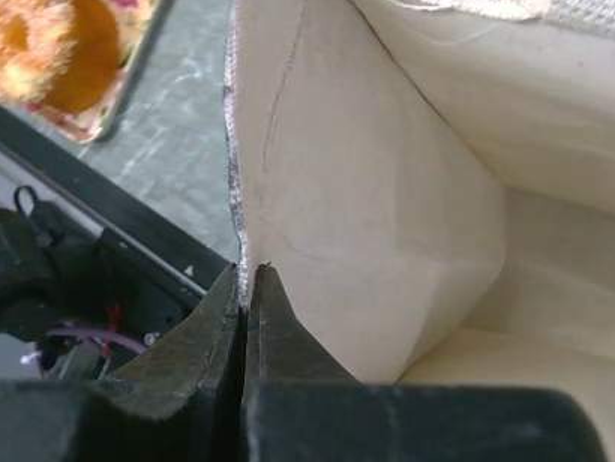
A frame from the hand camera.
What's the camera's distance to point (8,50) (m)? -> 0.467 m
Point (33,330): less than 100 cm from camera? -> Yes
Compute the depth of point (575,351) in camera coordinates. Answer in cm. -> 32.9 cm
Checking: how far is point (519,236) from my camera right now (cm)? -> 33.8 cm
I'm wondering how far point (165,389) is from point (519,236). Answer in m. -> 0.297 m
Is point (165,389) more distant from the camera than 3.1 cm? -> Yes
